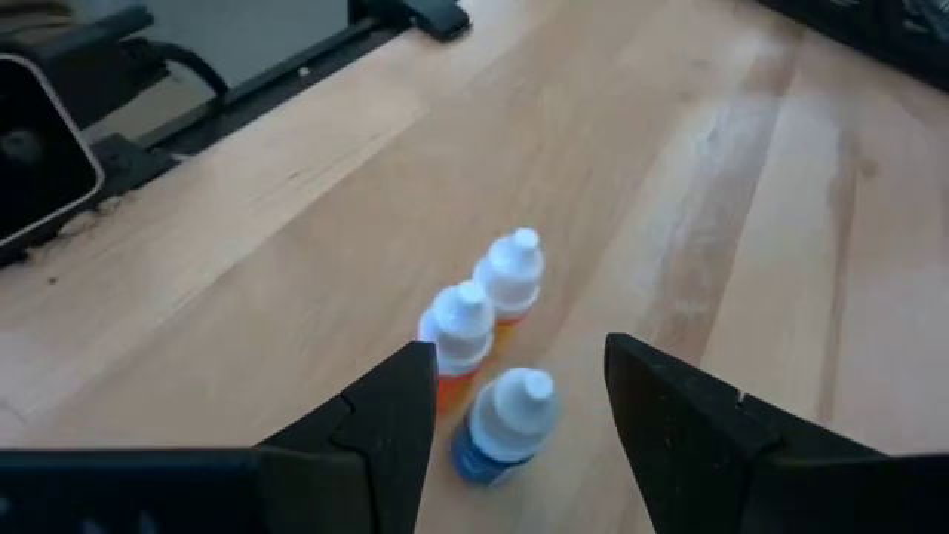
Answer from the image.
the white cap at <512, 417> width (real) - 1.7cm
